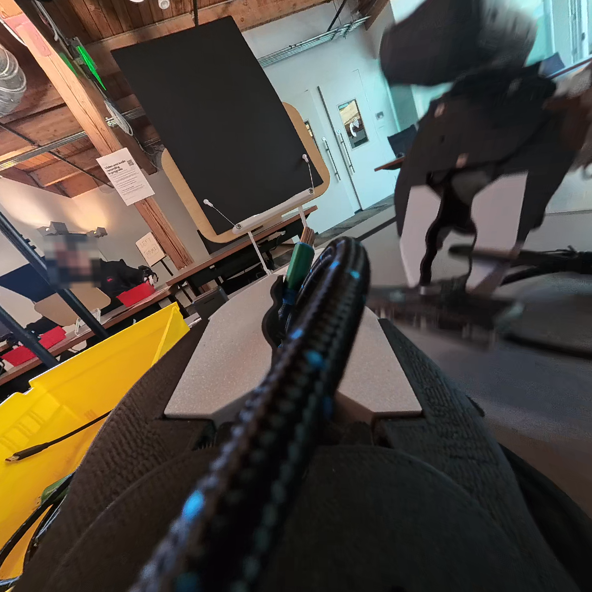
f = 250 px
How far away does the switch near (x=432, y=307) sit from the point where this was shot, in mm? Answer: 138 mm
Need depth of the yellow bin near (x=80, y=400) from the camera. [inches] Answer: 14.1 in
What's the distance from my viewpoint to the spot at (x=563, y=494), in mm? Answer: 104 mm
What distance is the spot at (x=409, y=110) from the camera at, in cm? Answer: 482.9 cm
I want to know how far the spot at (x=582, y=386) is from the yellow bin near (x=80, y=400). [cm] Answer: 53.1 cm
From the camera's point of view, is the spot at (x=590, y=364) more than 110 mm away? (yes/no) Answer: yes
